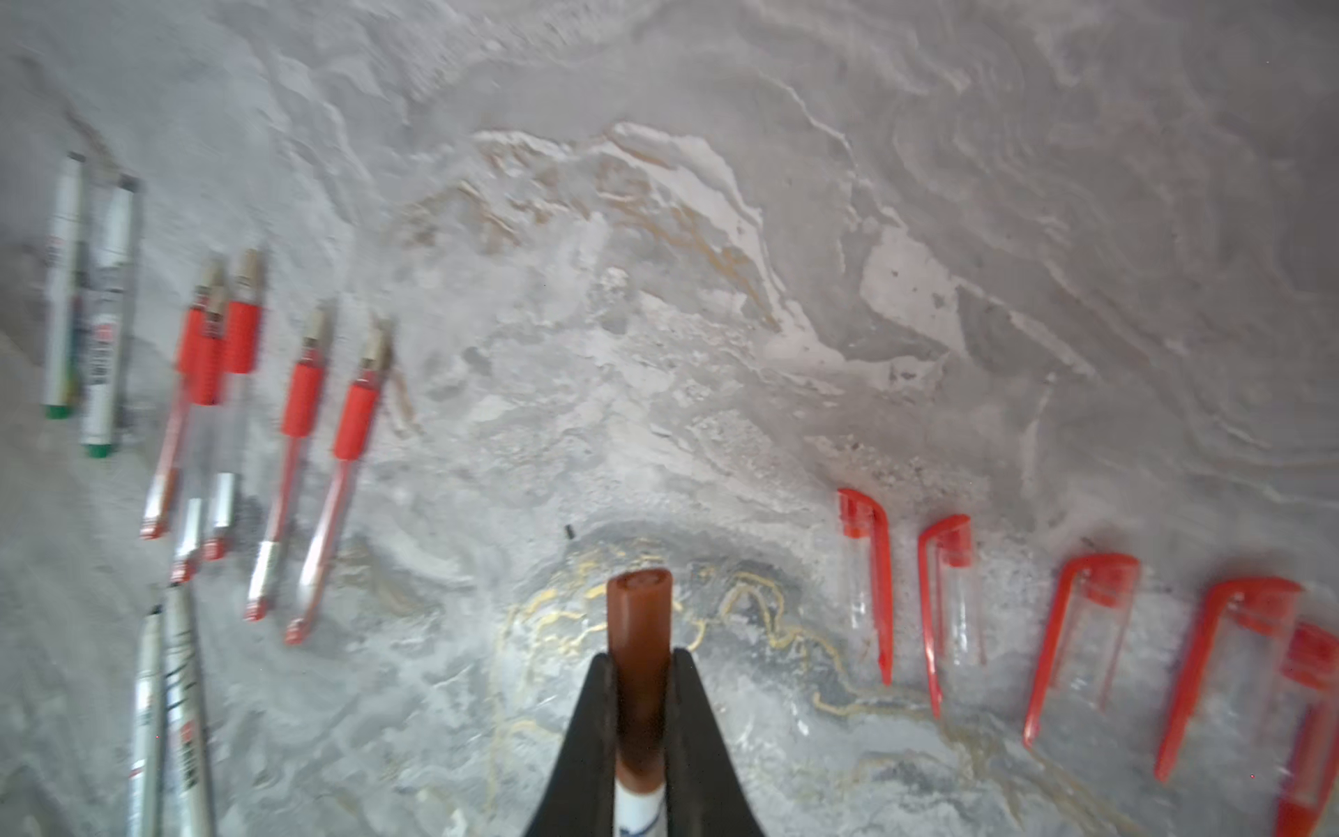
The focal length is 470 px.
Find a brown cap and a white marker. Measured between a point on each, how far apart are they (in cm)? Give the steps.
Brown cap: pixel (639, 594), depth ≈ 8.4 cm
White marker: pixel (114, 268), depth ≈ 23.2 cm
Difference in the image plane ≈ 27.9 cm
Depth difference = 23.2 - 8.4 = 14.8 cm
Distance = sqrt(difference in the image plane^2 + depth difference^2) = sqrt(27.9^2 + 14.8^2) = 31.6 cm
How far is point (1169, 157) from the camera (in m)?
0.111
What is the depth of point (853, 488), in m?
0.135
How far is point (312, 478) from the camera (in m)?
0.203
